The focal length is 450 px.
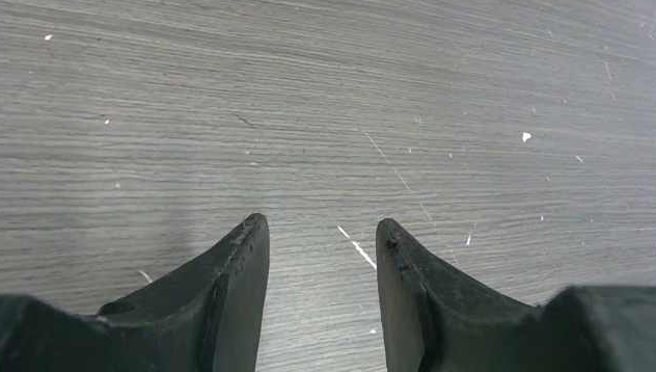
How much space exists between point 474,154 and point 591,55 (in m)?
0.198

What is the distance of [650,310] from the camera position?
0.112 ft

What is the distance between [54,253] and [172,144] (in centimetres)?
6.9

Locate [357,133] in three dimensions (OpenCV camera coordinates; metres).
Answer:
(0.018, -0.032, 0.269)

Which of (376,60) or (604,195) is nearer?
(376,60)

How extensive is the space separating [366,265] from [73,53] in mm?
182

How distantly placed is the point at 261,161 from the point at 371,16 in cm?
13.0

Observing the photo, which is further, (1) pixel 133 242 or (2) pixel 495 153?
(2) pixel 495 153

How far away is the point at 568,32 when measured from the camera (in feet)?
1.307

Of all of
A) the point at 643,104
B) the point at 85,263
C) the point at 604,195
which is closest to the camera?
the point at 85,263

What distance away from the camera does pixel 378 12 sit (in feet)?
0.967

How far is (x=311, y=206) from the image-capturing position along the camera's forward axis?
0.808 feet

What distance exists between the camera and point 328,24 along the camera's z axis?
274mm

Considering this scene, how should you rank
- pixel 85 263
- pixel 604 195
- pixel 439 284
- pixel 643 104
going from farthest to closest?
pixel 643 104 → pixel 604 195 → pixel 85 263 → pixel 439 284

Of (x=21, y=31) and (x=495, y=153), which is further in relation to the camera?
(x=495, y=153)

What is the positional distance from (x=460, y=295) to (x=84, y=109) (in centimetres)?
18.7

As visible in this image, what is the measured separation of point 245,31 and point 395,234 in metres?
0.169

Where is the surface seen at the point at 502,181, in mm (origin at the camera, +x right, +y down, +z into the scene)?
(126, -3, 322)

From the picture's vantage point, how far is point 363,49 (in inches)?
11.16

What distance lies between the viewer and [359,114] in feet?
0.895

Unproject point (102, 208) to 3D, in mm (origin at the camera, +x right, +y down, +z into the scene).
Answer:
(-100, 10, 197)

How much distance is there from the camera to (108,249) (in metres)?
0.196

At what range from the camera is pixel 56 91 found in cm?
19.7
